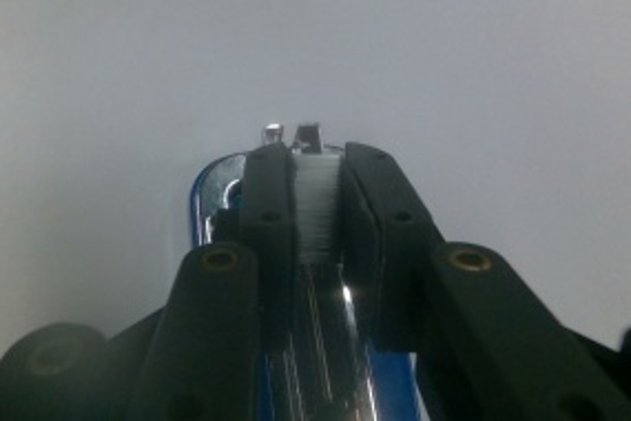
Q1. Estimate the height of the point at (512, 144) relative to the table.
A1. 0.0 inches

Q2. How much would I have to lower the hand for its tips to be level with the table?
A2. 1.7 inches

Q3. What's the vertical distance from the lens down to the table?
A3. 5.9 inches

